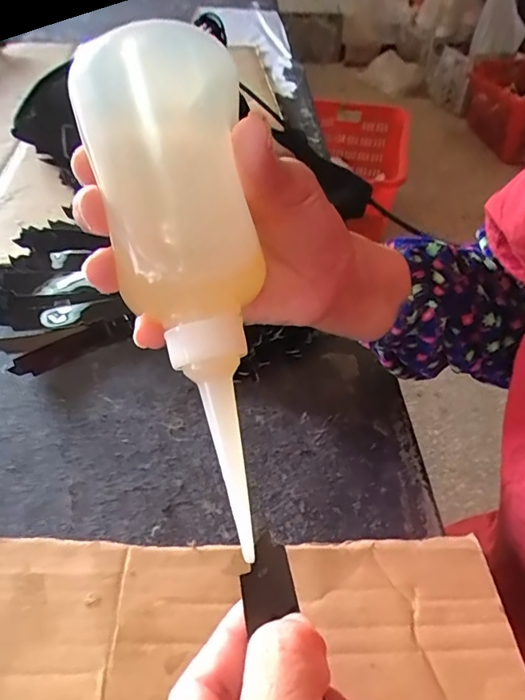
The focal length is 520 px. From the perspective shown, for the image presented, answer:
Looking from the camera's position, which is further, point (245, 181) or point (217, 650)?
point (245, 181)

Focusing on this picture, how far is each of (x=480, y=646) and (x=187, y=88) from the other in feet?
0.954

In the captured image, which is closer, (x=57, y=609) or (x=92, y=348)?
(x=57, y=609)

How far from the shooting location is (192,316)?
6.97 inches

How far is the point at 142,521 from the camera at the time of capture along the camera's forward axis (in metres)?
0.304

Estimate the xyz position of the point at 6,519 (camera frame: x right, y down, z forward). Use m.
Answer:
(-0.150, 0.099, 0.303)

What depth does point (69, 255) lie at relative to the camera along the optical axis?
426mm

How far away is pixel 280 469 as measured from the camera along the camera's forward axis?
0.334 metres

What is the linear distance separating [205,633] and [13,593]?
0.102 m

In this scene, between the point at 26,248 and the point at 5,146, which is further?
the point at 5,146

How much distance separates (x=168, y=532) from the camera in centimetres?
30.0

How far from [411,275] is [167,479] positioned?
0.194 m

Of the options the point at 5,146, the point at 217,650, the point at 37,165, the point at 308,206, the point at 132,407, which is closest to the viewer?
the point at 217,650

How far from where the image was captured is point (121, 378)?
381 mm

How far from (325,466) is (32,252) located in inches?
11.67

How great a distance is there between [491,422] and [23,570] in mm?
1339

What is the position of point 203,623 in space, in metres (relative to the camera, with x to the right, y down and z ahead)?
(-0.030, 0.138, 0.261)

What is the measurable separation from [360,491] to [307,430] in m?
0.054

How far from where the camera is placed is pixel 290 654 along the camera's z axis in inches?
4.95

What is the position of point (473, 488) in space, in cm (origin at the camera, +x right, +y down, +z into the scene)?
(50.7, 33.3, 124.3)

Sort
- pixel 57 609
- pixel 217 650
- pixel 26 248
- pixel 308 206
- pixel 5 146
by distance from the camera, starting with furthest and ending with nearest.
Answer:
pixel 5 146, pixel 26 248, pixel 57 609, pixel 308 206, pixel 217 650

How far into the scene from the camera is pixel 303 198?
8.56 inches

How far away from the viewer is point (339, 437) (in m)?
0.354
